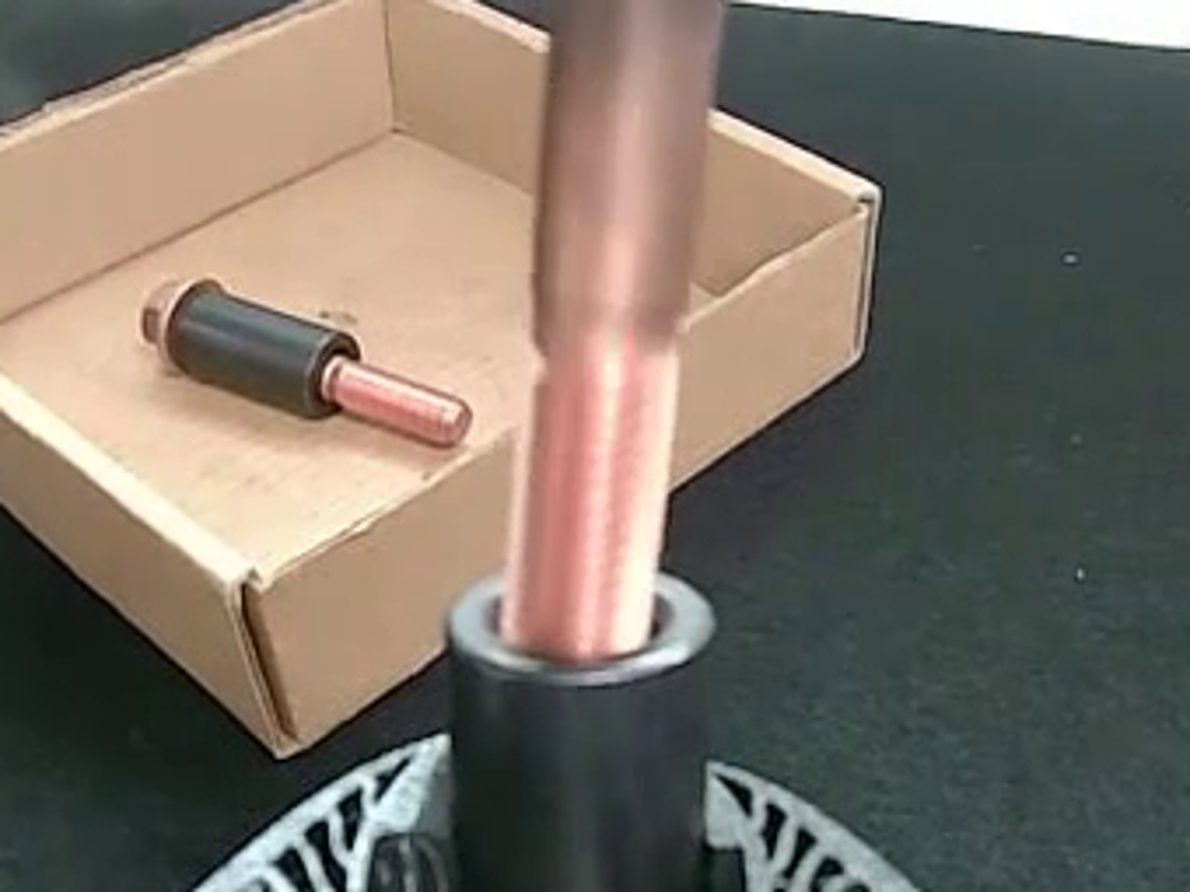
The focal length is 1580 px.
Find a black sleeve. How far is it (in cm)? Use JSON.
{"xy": [582, 834], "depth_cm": 11.1}
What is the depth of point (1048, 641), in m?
0.29
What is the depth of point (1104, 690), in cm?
28.6
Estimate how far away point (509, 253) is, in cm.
39.0
